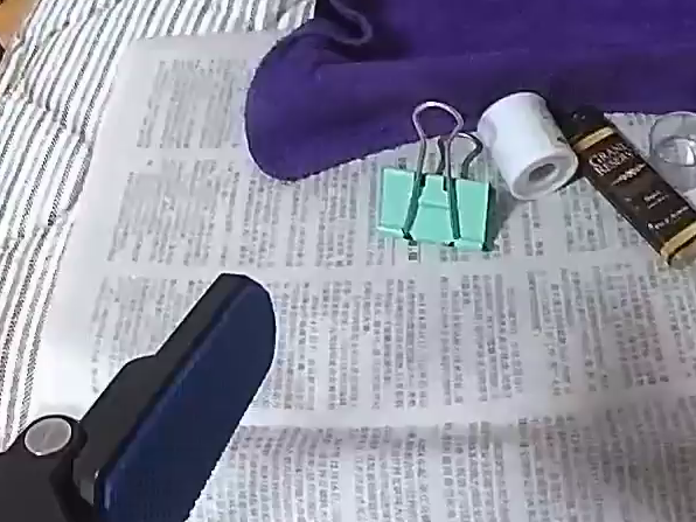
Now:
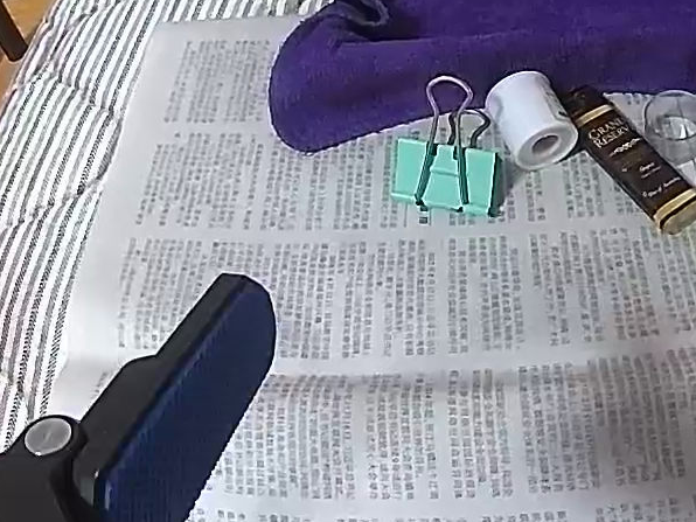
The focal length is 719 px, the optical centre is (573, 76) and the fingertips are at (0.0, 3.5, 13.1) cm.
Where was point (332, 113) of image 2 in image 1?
[312, 140]
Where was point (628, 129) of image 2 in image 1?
[632, 153]
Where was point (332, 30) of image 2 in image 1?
[311, 50]
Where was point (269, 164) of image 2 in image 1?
[246, 194]
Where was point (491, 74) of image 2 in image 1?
[483, 96]
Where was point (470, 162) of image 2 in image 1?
[462, 193]
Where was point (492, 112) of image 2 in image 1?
[485, 137]
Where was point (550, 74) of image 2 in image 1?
[547, 95]
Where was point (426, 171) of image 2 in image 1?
[415, 202]
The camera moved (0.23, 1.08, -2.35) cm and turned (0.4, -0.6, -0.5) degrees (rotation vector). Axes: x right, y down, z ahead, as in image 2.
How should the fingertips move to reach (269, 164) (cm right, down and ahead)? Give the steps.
In image 1: (246, 194)
Lens distortion: too large to triangulate
Estimated depth ≈ 29.7 cm
Right of the camera ≈ -13.5 cm
Down from the camera ≈ 3.9 cm
Offset = (right, down, depth) − fingertips = (-13.5, 3.9, 29.7) − (0.0, 3.5, 13.1) = (-13.5, 0.4, 16.6) cm
If I closed now, would that point be between the fingertips? no
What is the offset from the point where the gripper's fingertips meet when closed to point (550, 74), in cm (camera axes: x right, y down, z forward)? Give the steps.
In image 1: (547, 95)
Lens distortion: small
Corrected for the turn = (547, 95) rotated by (-0.4, 0.6, 0.5) degrees = (554, 100)
Parallax in y = 100 − 74 = 26 px
Pixels from centre = 100 − 76 = 24 px
Depth = (focal length × move down − pixels from centre × move ahead) ÷ parallax = (719 × 1.08 − 24 × (-2.35)) ÷ 26 = (776.52 − (-56.4)) ÷ 26 = 832.92 ÷ 26 = 32.0 cm
Right of the camera = (x − centre x) × depth ÷ focal length = (550 − 573) × 32.0 ÷ 719 = -1.0 cm
Down from the camera = (y − centre y) × depth ÷ focal length = (74 − 76) × 32.0 ÷ 719 = -0.1 cm
Offset = (right, down, depth) − fingertips = (-1.0, -0.1, 32.0) − (0.0, 3.5, 13.1) = (-1.0, -3.6, 18.9) cm
If I closed now, would that point be between the fingertips? no
